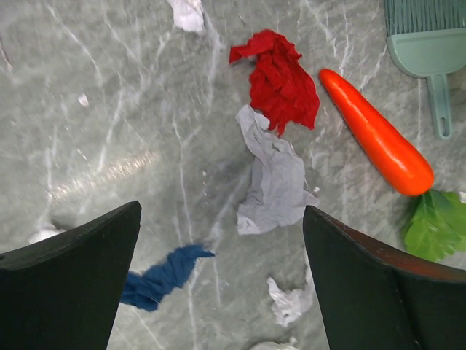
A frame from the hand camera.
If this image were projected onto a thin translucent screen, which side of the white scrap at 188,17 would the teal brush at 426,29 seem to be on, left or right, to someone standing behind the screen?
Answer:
left
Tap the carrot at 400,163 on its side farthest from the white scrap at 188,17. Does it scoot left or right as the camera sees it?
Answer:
left
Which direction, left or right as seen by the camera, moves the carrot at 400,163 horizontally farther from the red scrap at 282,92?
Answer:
right
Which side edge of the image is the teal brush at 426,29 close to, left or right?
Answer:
right
